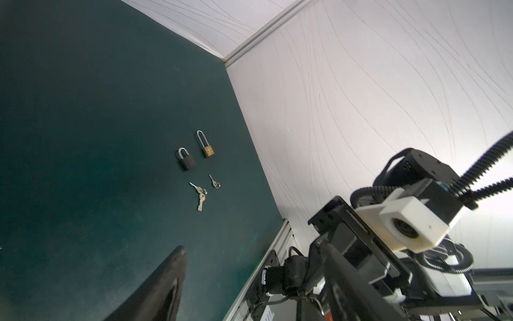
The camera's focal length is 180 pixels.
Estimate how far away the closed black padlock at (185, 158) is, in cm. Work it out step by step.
True size: about 5.2 cm
Endpoints: (178, 148), (191, 167)
Apparent size = sqrt((191 - 178)^2 + (167 - 148)^2) = 23 px
Distance = focal length * true size / apparent size = 180 * 5.2 / 23 = 40.7 cm
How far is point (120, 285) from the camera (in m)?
0.257
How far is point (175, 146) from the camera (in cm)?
42.4
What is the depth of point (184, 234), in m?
0.367
